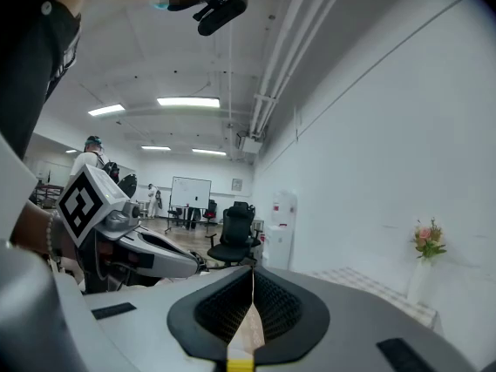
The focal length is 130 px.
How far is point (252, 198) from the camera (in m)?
4.912
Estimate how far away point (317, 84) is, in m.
1.258
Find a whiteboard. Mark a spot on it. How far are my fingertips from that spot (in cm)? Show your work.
Where the fingertips would meet: pixel (250, 260), depth ≈ 10.7 cm
Whiteboard: pixel (190, 192), depth ≈ 368.1 cm
Forward = object depth - fingertip depth = 368.1 - 10.7 = 357.4 cm
Right of the fingertips ≈ -203.5 cm
Down from the fingertips ≈ -22.7 cm
Straight-line distance = √(forward² + right² + down²) = √(357.4² + (-203.5)² + (-22.7)²) = 411.9 cm
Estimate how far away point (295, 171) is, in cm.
182.0
